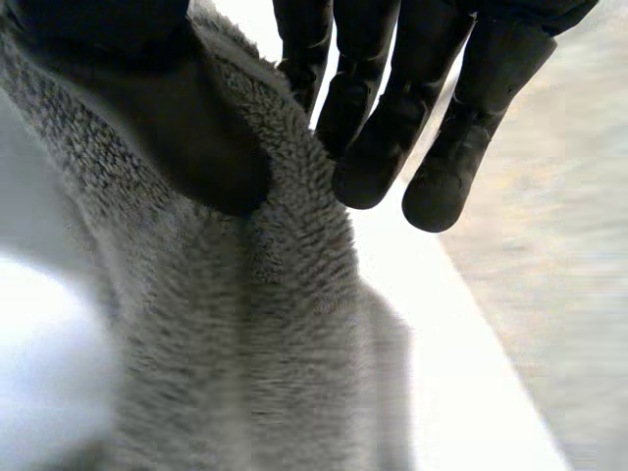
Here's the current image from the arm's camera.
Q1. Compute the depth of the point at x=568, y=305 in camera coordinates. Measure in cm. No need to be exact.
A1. about 48 centimetres

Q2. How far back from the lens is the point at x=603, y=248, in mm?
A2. about 472 millimetres

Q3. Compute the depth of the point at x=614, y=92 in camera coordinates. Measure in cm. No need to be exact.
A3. about 53 centimetres

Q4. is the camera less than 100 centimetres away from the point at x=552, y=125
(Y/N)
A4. Y

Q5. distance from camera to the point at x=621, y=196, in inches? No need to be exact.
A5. about 19 inches

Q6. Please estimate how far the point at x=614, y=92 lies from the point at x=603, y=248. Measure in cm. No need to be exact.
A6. about 23 centimetres

